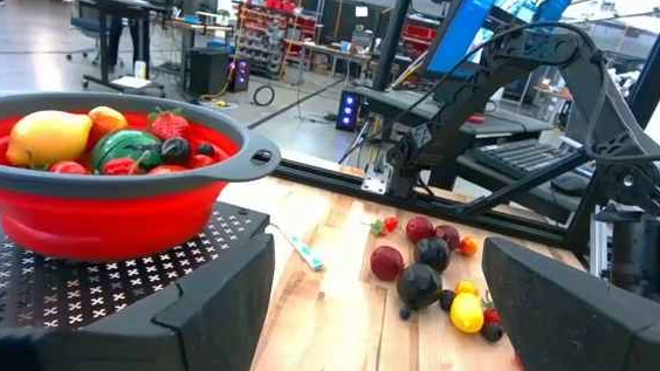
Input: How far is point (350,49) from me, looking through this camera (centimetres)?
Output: 449.2
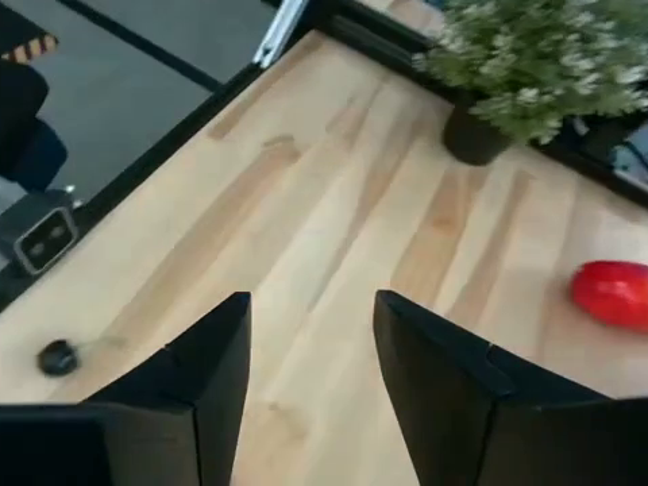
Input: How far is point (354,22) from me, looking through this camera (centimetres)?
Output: 56.1
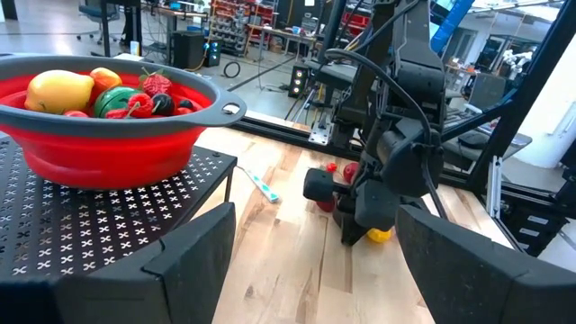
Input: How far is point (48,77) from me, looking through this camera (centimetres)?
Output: 23.7
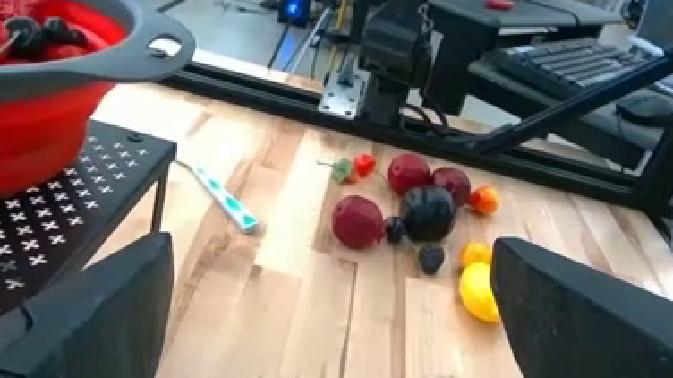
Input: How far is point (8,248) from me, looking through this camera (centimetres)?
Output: 22.3
